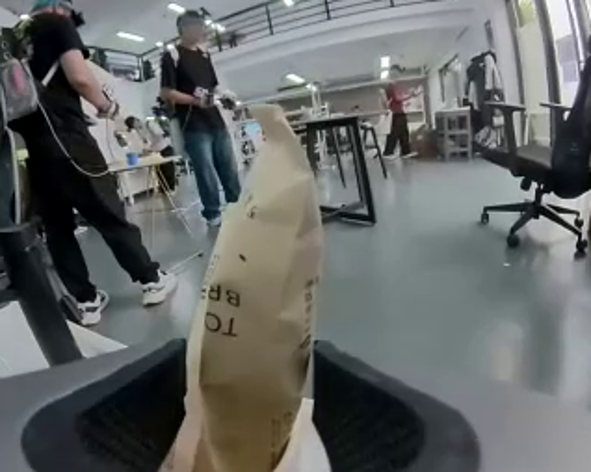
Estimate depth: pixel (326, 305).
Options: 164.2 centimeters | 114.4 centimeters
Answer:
114.4 centimeters
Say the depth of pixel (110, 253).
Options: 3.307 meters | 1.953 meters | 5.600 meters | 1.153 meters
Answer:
1.953 meters
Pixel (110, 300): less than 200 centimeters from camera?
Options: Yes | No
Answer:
Yes
